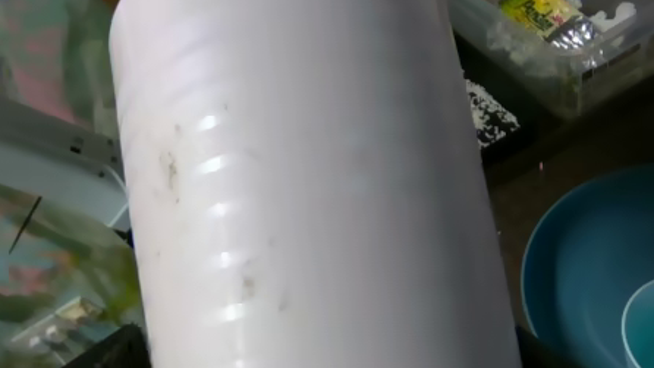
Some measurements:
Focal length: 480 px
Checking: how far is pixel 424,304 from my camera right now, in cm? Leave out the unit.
6.7

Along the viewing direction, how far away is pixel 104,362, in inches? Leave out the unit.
3.0

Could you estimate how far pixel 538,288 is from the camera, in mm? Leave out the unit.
372

